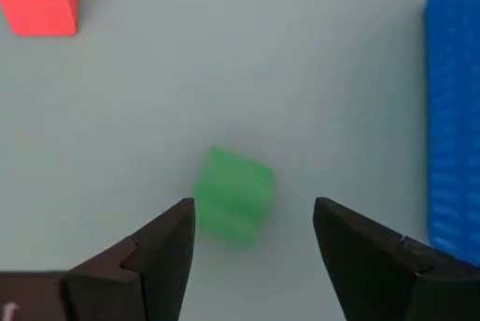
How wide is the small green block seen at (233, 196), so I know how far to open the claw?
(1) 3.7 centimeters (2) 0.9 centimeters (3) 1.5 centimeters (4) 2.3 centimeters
(1) 3.7 centimeters
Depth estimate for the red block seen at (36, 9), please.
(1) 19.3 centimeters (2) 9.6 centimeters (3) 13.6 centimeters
(3) 13.6 centimeters
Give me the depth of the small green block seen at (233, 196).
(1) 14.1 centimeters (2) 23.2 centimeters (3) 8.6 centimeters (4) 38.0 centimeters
(1) 14.1 centimeters
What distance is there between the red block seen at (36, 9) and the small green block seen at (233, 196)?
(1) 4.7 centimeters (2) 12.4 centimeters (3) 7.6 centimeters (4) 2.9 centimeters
(2) 12.4 centimeters
